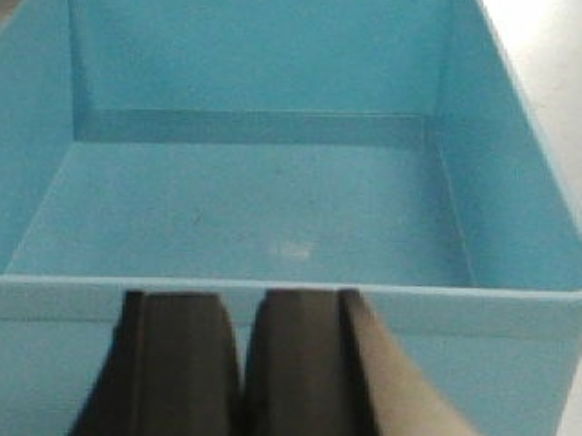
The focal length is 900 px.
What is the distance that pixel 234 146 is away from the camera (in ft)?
1.752

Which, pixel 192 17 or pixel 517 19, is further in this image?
pixel 517 19

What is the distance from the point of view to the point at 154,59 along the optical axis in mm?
551

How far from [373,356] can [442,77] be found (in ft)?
1.496

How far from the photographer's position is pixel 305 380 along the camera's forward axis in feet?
0.318

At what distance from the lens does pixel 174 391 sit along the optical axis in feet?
0.302

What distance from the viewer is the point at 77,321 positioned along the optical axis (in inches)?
10.76

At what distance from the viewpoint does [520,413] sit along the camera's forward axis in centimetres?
29.0

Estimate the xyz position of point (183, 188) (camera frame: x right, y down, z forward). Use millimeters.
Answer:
(-60, -16, 498)

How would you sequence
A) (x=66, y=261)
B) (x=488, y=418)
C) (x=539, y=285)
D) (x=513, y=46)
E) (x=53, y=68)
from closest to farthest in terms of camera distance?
(x=488, y=418) → (x=539, y=285) → (x=66, y=261) → (x=53, y=68) → (x=513, y=46)

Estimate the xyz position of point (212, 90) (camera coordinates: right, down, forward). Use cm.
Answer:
(-4.9, -8.0, 56.0)

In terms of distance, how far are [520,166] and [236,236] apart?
164mm

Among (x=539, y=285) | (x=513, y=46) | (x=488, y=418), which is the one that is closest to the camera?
(x=488, y=418)

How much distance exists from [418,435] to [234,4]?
1.548 feet

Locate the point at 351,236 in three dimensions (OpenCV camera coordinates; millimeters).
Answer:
(30, 9, 462)

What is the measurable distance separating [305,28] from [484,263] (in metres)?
0.201

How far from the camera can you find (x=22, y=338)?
0.278m

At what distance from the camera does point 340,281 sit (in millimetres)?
432

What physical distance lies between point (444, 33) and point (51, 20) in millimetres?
230

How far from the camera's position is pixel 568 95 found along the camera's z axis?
601 mm

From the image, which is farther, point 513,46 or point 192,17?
point 513,46

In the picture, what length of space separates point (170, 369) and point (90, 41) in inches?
18.78

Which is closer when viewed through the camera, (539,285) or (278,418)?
(278,418)
